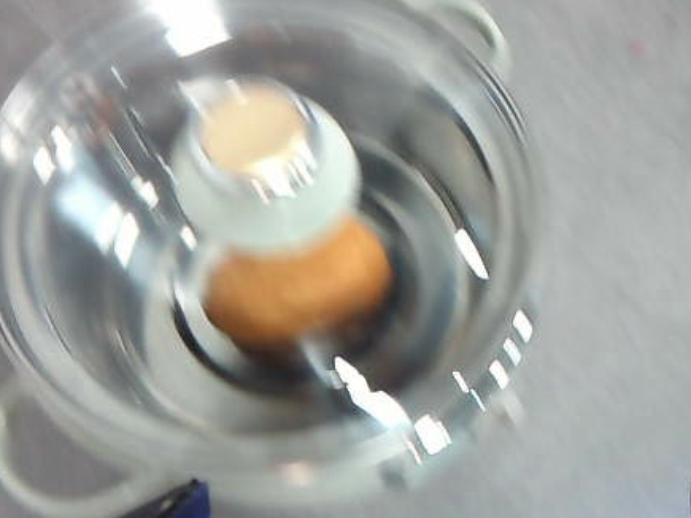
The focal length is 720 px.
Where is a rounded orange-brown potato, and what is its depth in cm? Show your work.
Location: (299, 282)
Edges: (209, 316), (388, 263)
Span in the image = sqrt((388 - 209)^2 + (316 - 263)^2) = 187 px
Actual span ≈ 9.9 cm
Distance = focal length * actual span / span in the image = 720 * 9.9 / 187 = 38.1 cm
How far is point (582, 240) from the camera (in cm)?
47.7
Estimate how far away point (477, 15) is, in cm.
37.1
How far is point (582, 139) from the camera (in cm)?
49.7
